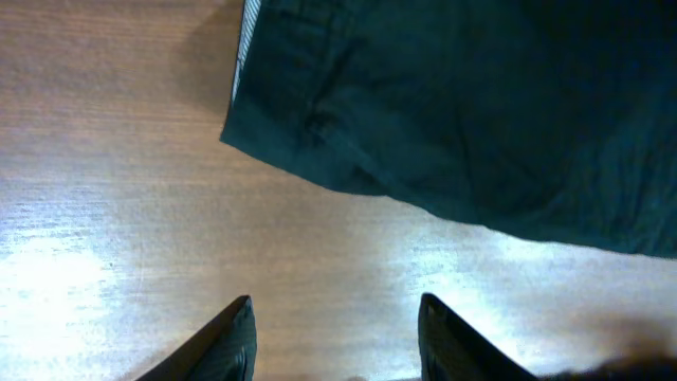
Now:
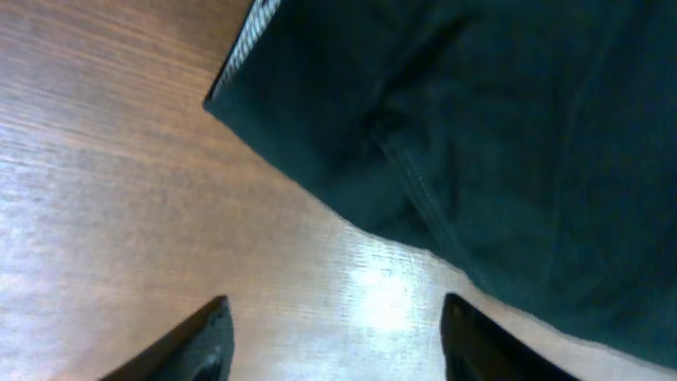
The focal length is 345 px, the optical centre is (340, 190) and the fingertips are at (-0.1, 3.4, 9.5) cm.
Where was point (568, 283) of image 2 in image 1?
[496, 195]
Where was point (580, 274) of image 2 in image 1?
[504, 187]
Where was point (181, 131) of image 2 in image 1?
[218, 162]
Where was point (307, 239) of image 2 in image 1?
[310, 210]
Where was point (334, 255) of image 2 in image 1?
[332, 217]
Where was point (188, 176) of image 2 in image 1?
[229, 187]
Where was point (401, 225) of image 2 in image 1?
[356, 181]
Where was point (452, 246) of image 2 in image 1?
[395, 186]
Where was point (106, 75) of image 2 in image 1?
[173, 142]
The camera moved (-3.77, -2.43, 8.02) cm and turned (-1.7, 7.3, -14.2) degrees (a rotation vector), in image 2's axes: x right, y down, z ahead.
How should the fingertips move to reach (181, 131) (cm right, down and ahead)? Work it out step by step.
Same point in image 1: (218, 162)
Lens distortion: small
With the camera's turn undone = (218, 162) rotated by (1.7, -7.3, 14.2) degrees = (179, 114)
Parallax in y = 114 - 131 = -17 px
Pixels from centre = 114 - 190 = -76 px
Depth = (focal length * move down - pixels from centre * move ahead) / parallax = (345 * (-2.43) - (-76) * 8.02) / (-17) = (-838.35 - (-609.52)) / (-17) = -228.83 / (-17) = 13.5 cm
Right of the camera = (x - centre x) * depth / focal length = (181 - 340) * 13.5 / 345 = -6.2 cm
Down from the camera = (y - centre y) * depth / focal length = (131 - 190) * 13.5 / 345 = -2.3 cm
Offset = (right, down, depth) - fingertips = (-6.2, -2.3, 13.5) - (-0.1, 3.4, 9.5) = (-6.1, -5.7, 4.0) cm
Is that point where the fingertips would close? no
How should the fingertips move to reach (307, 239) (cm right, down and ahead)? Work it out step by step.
Same point in image 1: (310, 210)
Lens distortion: small
With the camera's turn undone = (310, 210) rotated by (1.7, -7.3, 14.2) degrees = (263, 187)
Parallax in y = 187 - 239 = -52 px
Pixels from centre = 187 - 190 = -3 px
Depth = (focal length * move down - pixels from centre * move ahead) / parallax = (345 * (-2.43) - (-3) * 8.02) / (-52) = (-838.35 - (-24.06)) / (-52) = -814.29 / (-52) = 15.7 cm
Right of the camera = (x - centre x) * depth / focal length = (307 - 340) * 15.7 / 345 = -1.5 cm
Down from the camera = (y - centre y) * depth / focal length = (239 - 190) * 15.7 / 345 = 2.2 cm
Offset = (right, down, depth) - fingertips = (-1.5, 2.2, 15.7) - (-0.1, 3.4, 9.5) = (-1.4, -1.2, 6.2) cm
Is that point where the fingertips would close? no
